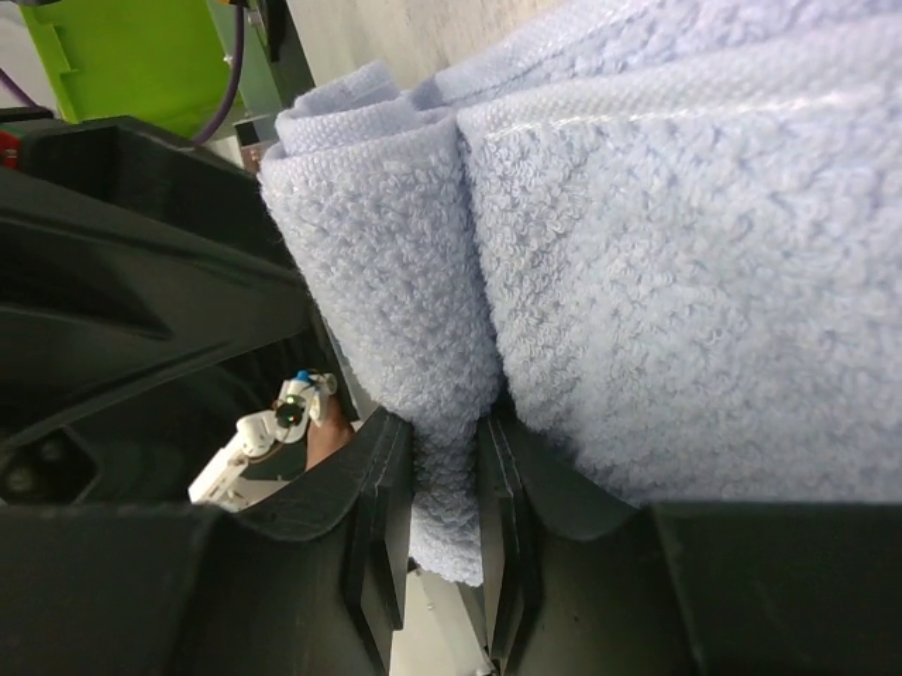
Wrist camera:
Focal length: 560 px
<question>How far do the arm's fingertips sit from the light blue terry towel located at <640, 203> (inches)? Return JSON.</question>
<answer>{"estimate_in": 3.4}</answer>
